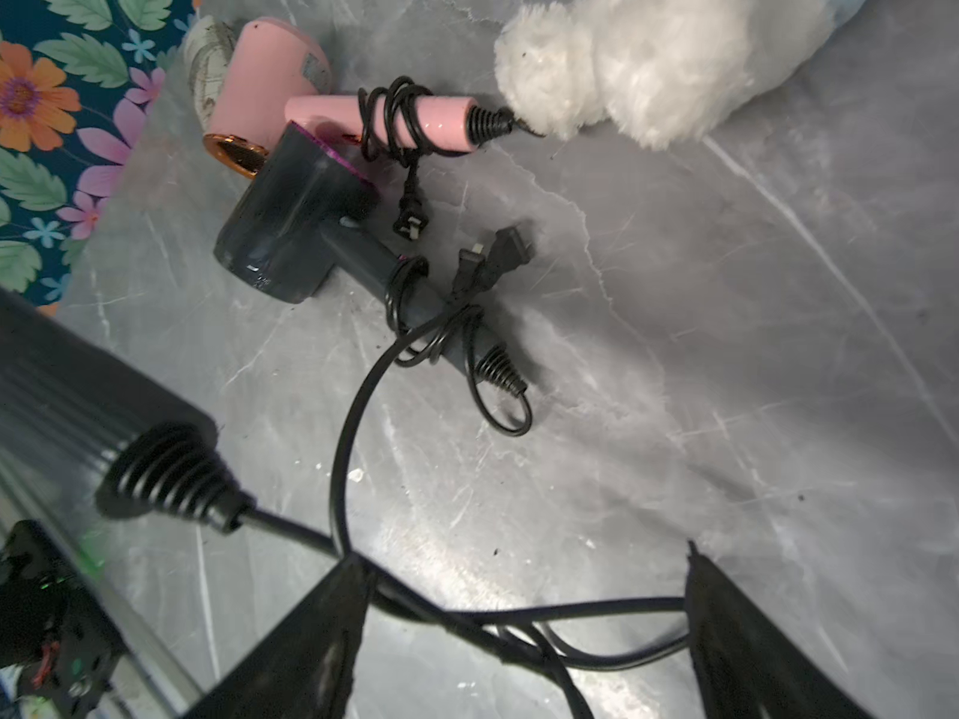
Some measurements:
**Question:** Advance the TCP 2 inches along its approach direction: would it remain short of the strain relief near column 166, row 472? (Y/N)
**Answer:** N.

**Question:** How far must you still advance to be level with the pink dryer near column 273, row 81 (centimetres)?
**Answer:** About 32.1 centimetres, forward only.

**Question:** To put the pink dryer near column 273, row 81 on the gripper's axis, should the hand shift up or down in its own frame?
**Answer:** Move the gripper up.

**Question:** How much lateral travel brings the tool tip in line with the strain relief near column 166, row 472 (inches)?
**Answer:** Should be 3.9 inches left.

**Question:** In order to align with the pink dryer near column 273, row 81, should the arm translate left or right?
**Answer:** Pretty sure it's left.

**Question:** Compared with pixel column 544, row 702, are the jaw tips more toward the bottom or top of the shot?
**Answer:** The jaw tips are closer to the top edge than pixel column 544, row 702.

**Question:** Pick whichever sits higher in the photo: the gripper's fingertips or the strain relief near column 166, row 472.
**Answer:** In the photo, the strain relief near column 166, row 472 appears higher than the gripper's fingertips.

